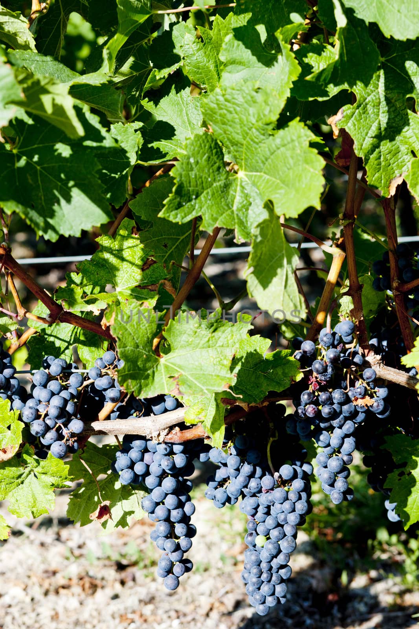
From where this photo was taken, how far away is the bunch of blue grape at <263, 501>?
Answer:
823 millimeters
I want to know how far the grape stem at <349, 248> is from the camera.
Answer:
818 millimeters
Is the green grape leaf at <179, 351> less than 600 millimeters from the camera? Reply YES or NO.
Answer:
NO
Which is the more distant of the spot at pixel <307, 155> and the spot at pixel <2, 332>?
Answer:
the spot at pixel <2, 332>
